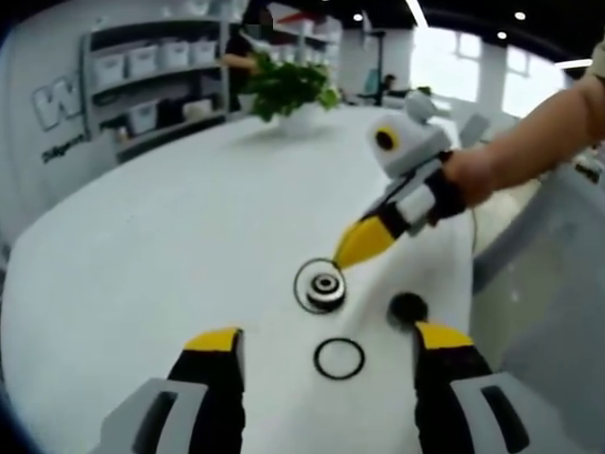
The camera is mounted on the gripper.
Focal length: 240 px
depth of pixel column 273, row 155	65 centimetres
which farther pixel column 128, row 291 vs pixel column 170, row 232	Pixel column 170, row 232
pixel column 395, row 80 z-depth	399 centimetres
